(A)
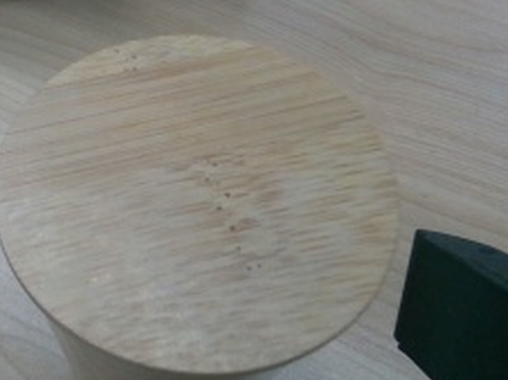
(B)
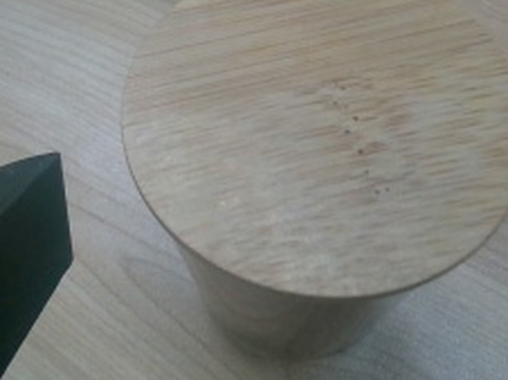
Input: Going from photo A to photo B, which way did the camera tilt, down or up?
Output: down
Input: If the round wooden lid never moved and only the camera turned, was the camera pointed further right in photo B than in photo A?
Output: no
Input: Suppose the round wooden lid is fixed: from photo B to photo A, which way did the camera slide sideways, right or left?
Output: right
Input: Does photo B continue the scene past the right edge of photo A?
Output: no
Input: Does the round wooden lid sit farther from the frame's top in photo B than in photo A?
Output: no
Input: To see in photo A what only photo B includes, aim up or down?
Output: down
